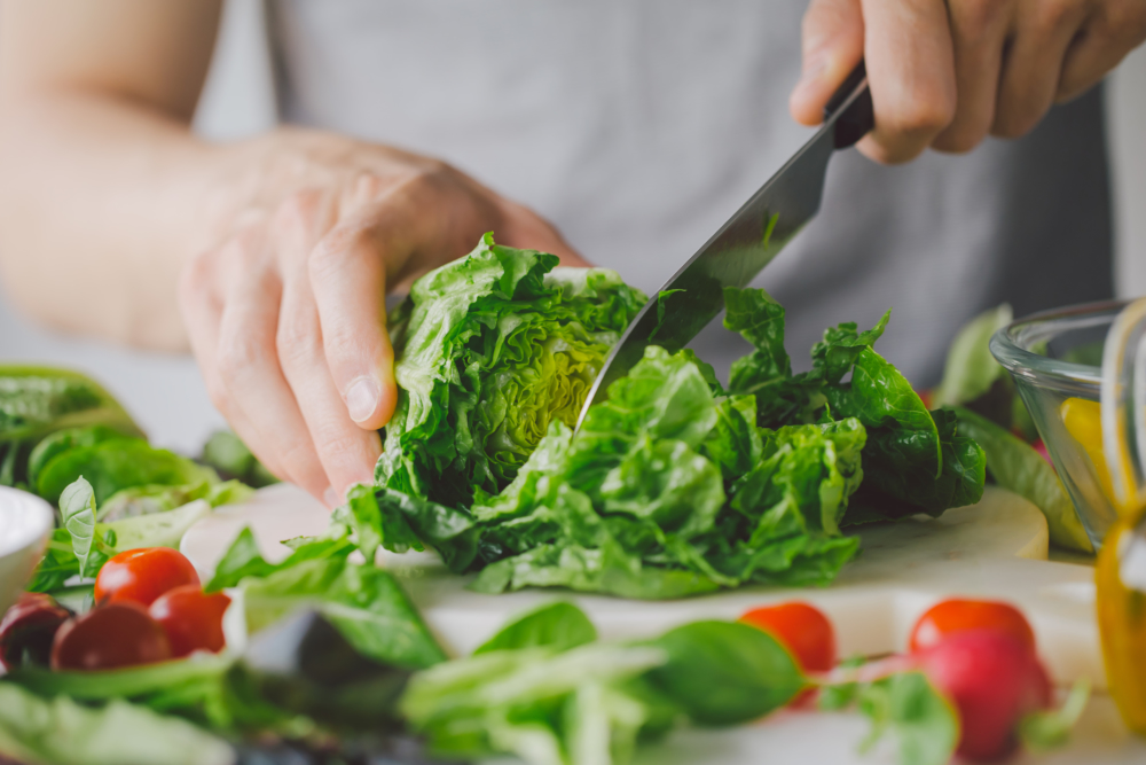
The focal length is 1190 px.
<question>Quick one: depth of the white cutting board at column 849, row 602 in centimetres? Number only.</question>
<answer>40.1</answer>
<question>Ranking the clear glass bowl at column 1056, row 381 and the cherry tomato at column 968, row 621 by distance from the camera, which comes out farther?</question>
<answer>clear glass bowl</answer>
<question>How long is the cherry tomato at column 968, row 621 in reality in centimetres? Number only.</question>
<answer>3.3</answer>
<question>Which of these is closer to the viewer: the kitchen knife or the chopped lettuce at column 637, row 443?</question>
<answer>chopped lettuce</answer>
